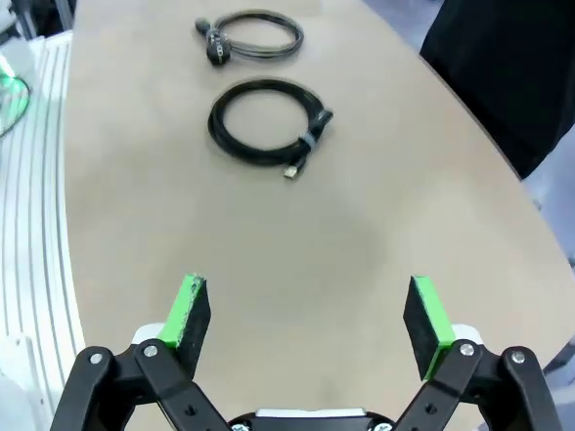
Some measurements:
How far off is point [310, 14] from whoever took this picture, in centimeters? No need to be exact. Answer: It's roughly 61 cm from the lens.
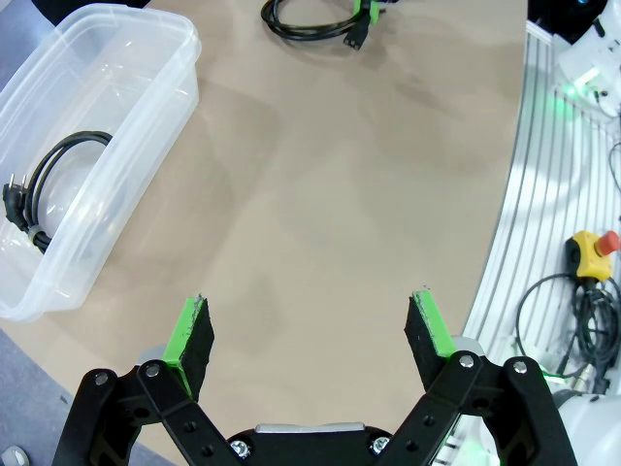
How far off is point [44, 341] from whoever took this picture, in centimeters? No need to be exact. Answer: It's roughly 31 cm from the lens.
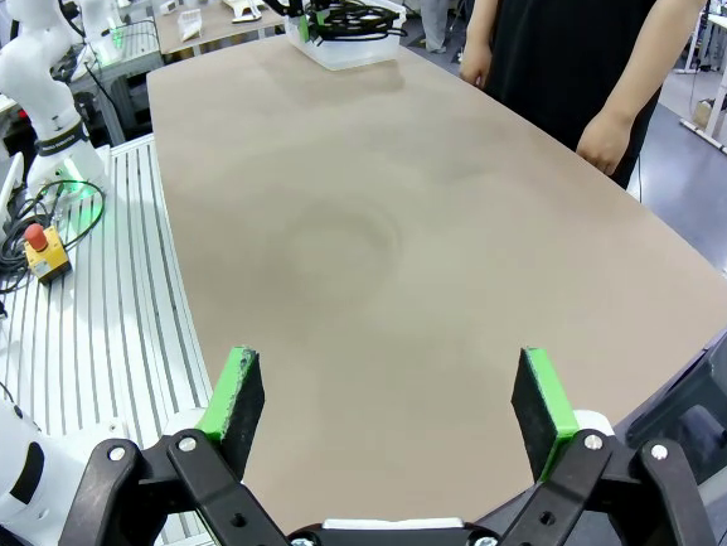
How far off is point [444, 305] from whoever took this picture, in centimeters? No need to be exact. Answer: It's roughly 46 cm from the lens.
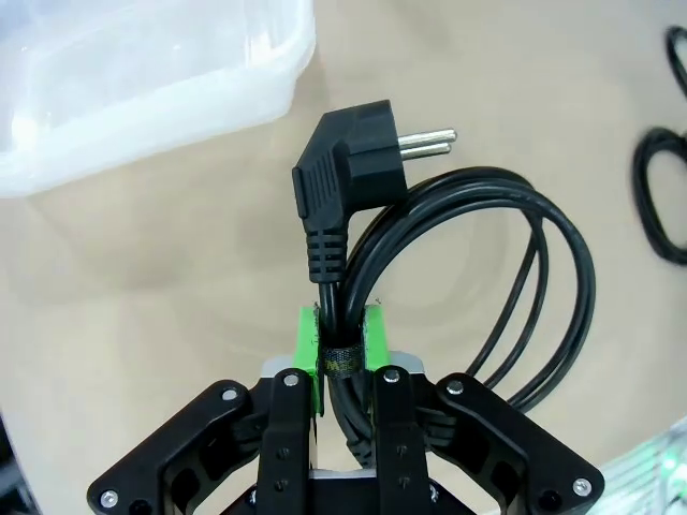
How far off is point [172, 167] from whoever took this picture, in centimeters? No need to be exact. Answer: It's roughly 29 cm from the lens.
